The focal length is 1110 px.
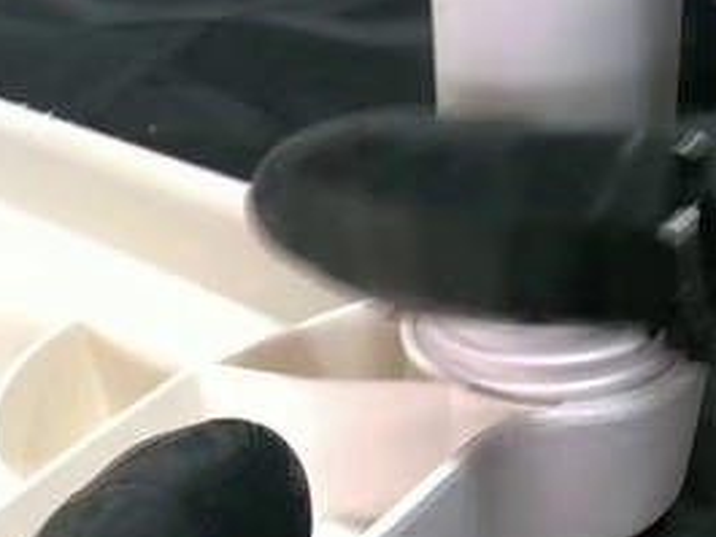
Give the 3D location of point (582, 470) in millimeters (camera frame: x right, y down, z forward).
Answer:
(35, 31, 168)

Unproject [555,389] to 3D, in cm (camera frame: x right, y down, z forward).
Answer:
(2.9, 1.8, 16.1)

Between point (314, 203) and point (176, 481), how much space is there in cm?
7.1

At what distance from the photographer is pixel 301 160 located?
151mm

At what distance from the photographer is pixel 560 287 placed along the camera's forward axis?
13.3 centimetres

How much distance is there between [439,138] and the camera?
0.141 meters

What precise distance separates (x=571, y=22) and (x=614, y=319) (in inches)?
1.56

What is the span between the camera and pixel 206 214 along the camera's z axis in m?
0.223

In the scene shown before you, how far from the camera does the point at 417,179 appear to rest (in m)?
0.139

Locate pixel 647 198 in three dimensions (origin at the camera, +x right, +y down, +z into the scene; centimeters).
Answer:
(3.4, -0.8, 12.7)

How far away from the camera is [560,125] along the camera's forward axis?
0.481 feet

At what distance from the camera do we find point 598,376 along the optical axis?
158 mm

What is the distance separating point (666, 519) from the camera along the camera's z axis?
19.2 centimetres

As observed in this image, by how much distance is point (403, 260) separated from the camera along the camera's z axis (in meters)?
0.142

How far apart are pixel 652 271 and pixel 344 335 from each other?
0.076 m

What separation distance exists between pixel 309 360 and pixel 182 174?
5.3 centimetres
